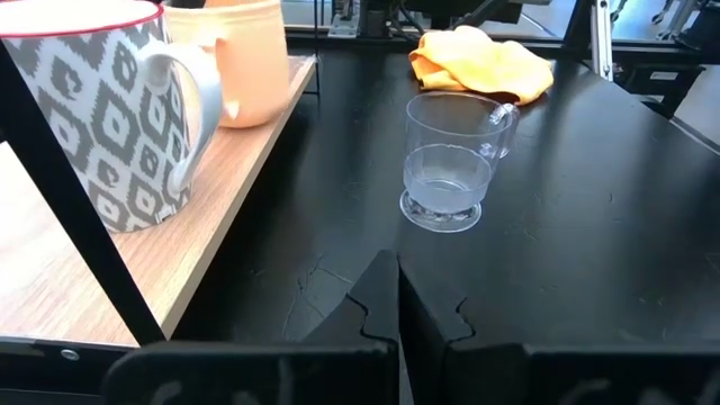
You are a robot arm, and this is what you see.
1. If the two vertical halves of the frame changed places, would the orange mug at (239, 32) be found to the right of the centre line?
yes
2. Is it untrue that the white patterned mug at (93, 52) is not left of the cup?
yes
3. If the two were slid sideways, each keeping its distance from the camera, until they overlapped in the picture, which of the cup or the white patterned mug at (93, 52) would be partly hidden?
the cup
4. If this photo were mirrored left-to-right, would the orange mug at (239, 32) appear on the right or left of the cup?
right
5. If the robot collected items in top-down order as shown in the photo, which of the orange mug at (239, 32) or the cup would be collected later?
the cup
6. If the two objects were slid sideways until they lined up along the camera's line of sight, which would be blocked from view, the white patterned mug at (93, 52) or the orange mug at (239, 32)?
the orange mug
